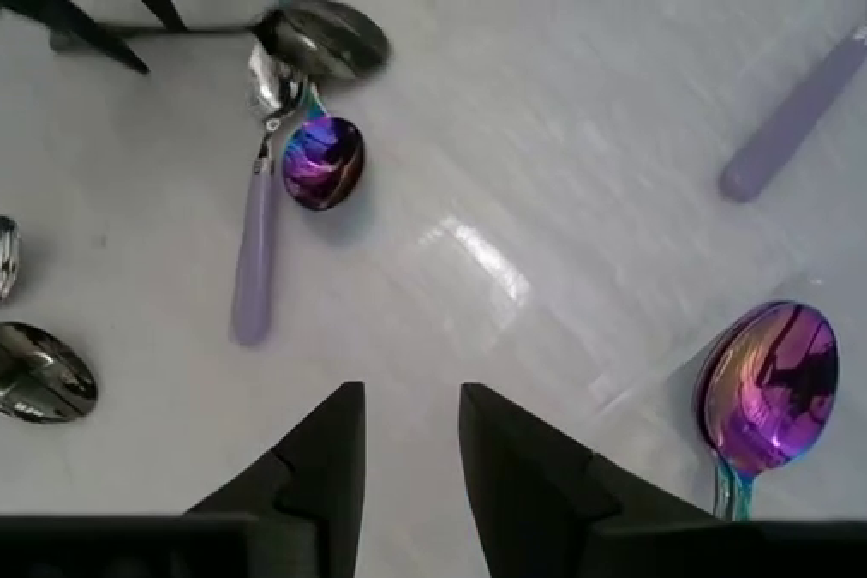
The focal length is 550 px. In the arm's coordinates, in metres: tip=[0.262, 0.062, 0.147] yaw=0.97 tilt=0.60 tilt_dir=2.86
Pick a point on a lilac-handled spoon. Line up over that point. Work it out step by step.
Lilac-handled spoon: at (759, 160)
Spot straight below the gripper: (454, 419)
Error right in the picture ≈ 0.139 m
Error up in the picture ≈ 0.114 m
Picture right, in the arm's axes = (cos(yaw), sin(yaw)) = (cos(0.97), sin(0.97)) = (0.565, 0.825)
Picture up, in the arm's axes = (-sin(yaw), cos(yaw)) = (-0.825, 0.565)
Move = error right × picture right + error up × picture up = 0.139 × (0.565, 0.825) + 0.114 × (-0.825, 0.565) = (-0.016, 0.179) m
Target = tip + move = (0.262, 0.062) + (-0.016, 0.179) = (0.246, 0.241) m
Distance to move = √((-0.016)² + 0.179²) = 0.180 m
Lined up before moving (within 0.02 m)? 0.180 ≥ 0.02, so no
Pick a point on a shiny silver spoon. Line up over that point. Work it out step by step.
Shiny silver spoon: at (43, 393)
Spot straight below the gripper: (454, 419)
Error right in the picture ≈ -0.202 m
Error up in the picture ≈ 0.012 m
Picture right, in the arm's axes = (cos(yaw), sin(yaw)) = (cos(0.97), sin(0.97)) = (0.565, 0.825)
Picture up, in the arm's axes = (-sin(yaw), cos(yaw)) = (-0.825, 0.565)
Move = error right × picture right + error up × picture up = -0.202 × (0.565, 0.825) + 0.012 × (-0.825, 0.565) = (-0.124, -0.160) m
Target = tip + move = (0.262, 0.062) + (-0.124, -0.160) = (0.138, -0.098) m
Distance to move = √((-0.124)² + (-0.160)²) = 0.202 m
Lined up before moving (within 0.02 m)? 0.202 ≥ 0.02, so no
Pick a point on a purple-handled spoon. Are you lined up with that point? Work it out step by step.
Purple-handled spoon: at (768, 386)
Spot straight below the gripper: (454, 419)
Error right in the picture ≈ 0.118 m
Error up in the picture ≈ 0.012 m
Picture right, in the arm's axes = (cos(yaw), sin(yaw)) = (cos(0.97), sin(0.97)) = (0.565, 0.825)
Picture up, in the arm's axes = (-sin(yaw), cos(yaw)) = (-0.825, 0.565)
Move = error right × picture right + error up × picture up = 0.118 × (0.565, 0.825) + 0.012 × (-0.825, 0.565) = (0.057, 0.104) m
Target = tip + move = (0.262, 0.062) + (0.057, 0.104) = (0.319, 0.166) m
Distance to move = √(0.057² + 0.104²) = 0.119 m
Lined up (within 0.02 m)? 0.119 ≥ 0.02, so no
